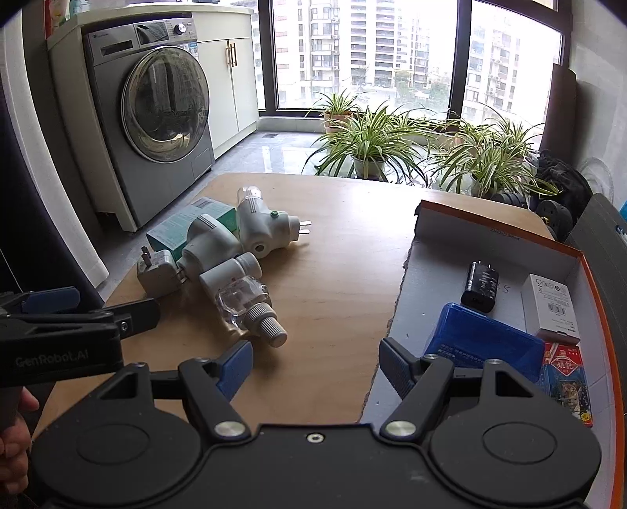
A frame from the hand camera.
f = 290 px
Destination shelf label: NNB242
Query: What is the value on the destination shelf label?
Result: The destination shelf label reads NNB242.
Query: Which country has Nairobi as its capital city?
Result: Nairobi is the capital city of Kenya.
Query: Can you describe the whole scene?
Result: A table holds a cluster of pale plug-like fittings and a shallow open box with a few small items inside. Behind it are leafy potted plants, a front-loading washing machine and big windows looking out on tall buildings. Dark gripper parts fill the bottom of the view.
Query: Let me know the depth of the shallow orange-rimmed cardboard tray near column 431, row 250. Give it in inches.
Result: 12.7in
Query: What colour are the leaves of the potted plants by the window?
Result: Green, with paler stripes
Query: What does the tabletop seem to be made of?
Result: It seems to be made of light-coloured wood or a wood-look laminate.
